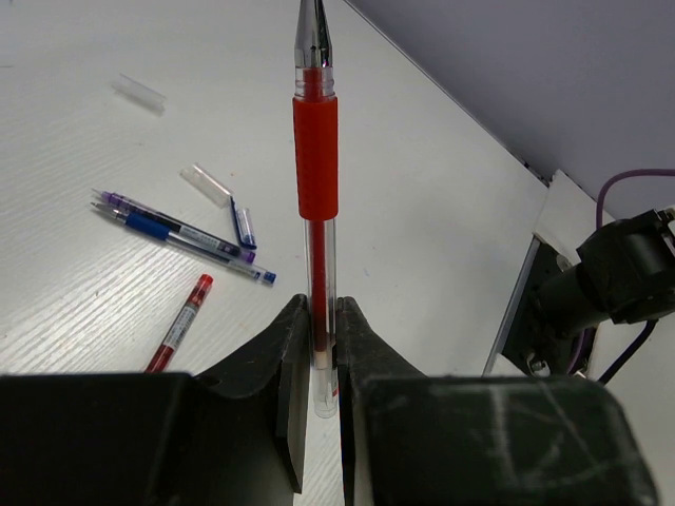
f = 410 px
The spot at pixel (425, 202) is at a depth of 45.9 cm.
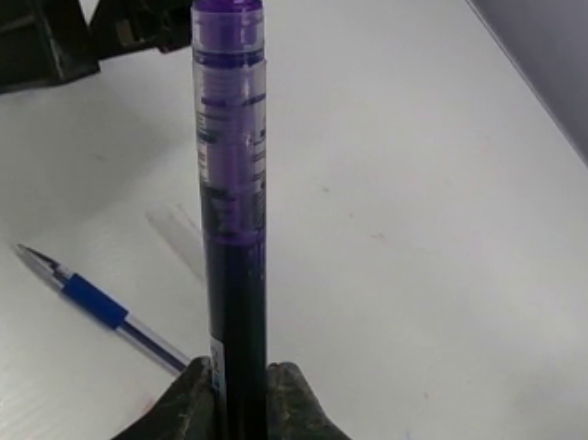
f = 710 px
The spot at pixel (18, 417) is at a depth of 26.3 cm.
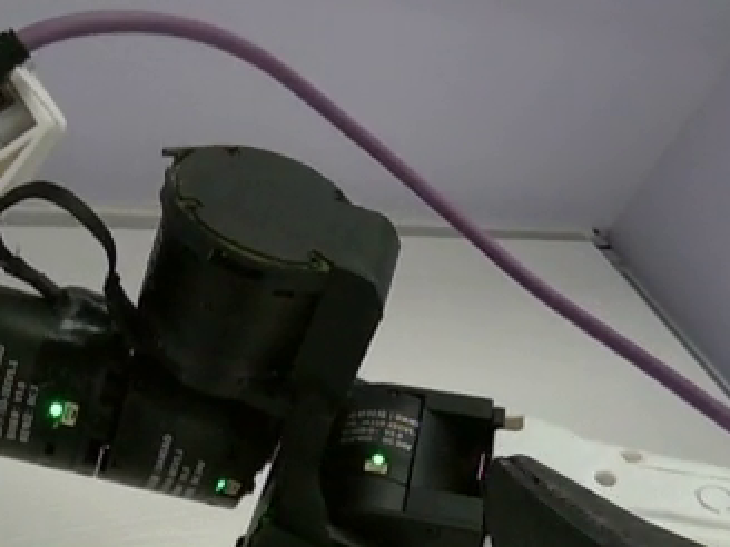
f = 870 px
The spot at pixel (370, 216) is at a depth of 26.2 cm.
